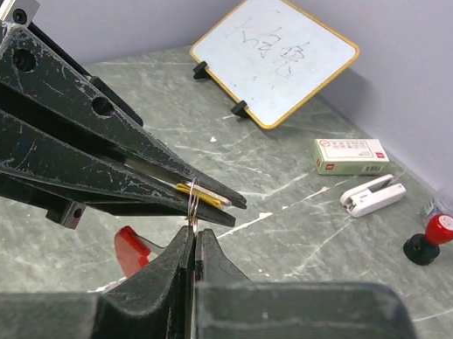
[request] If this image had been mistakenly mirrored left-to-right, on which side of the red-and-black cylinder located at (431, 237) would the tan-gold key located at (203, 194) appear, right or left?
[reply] right
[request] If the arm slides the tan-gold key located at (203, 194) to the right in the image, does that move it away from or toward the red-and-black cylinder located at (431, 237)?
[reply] toward
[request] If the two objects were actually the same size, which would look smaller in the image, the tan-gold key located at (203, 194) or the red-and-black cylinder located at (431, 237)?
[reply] the red-and-black cylinder
